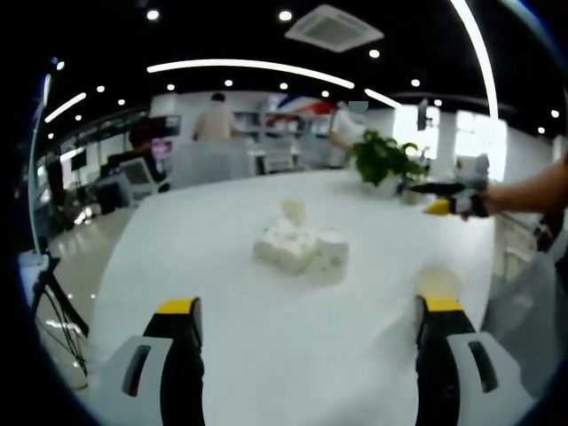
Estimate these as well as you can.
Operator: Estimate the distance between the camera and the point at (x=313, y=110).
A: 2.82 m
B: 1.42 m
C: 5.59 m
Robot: C
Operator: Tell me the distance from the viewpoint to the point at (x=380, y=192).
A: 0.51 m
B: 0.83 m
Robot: B
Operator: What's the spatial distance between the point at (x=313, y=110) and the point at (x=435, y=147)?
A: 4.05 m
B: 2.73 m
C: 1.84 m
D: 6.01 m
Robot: A
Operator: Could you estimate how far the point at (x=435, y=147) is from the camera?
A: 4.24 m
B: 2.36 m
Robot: A
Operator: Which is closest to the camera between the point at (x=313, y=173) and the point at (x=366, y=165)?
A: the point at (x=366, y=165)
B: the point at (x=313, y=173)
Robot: A
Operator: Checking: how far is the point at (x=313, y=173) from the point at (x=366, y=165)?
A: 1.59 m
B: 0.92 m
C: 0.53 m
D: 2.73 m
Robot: C
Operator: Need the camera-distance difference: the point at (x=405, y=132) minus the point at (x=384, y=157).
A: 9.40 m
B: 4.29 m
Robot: B
